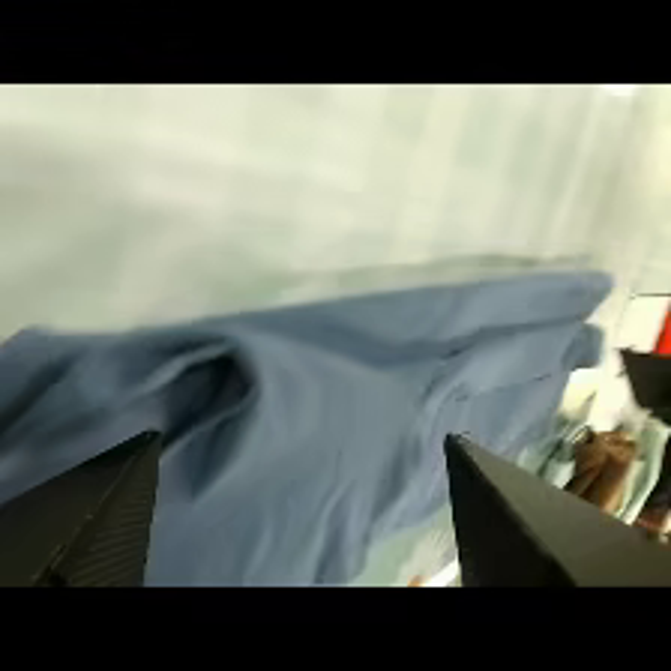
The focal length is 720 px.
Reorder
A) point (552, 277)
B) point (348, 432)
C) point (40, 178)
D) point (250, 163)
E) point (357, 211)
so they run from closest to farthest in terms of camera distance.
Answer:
point (40, 178) → point (250, 163) → point (357, 211) → point (348, 432) → point (552, 277)

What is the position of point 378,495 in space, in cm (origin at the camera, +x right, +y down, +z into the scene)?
(3.9, 8.8, 42.6)

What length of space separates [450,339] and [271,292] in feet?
0.61

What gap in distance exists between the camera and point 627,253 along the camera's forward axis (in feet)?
2.39

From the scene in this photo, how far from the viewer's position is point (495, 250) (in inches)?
17.26

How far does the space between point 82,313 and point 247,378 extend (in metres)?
0.08

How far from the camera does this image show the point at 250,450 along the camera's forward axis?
0.28m

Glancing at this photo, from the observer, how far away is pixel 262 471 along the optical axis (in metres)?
0.31

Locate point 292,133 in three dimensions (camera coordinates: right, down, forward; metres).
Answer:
(-0.007, -0.073, 0.245)

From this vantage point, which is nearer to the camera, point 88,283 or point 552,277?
point 88,283

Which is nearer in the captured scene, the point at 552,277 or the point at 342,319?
the point at 342,319

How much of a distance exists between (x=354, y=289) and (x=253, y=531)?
0.12 metres

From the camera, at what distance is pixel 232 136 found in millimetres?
223

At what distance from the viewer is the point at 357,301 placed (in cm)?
32.4

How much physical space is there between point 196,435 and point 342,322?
0.09 m

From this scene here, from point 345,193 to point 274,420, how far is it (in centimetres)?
9.5

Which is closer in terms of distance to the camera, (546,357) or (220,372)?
(220,372)

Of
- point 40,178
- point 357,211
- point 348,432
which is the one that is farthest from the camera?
point 348,432

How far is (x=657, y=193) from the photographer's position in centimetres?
73.1

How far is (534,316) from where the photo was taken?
1.784ft

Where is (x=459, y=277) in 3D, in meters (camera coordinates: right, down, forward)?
(0.084, -0.040, 0.411)

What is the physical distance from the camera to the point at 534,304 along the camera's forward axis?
0.53 m

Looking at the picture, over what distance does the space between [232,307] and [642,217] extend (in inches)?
23.52
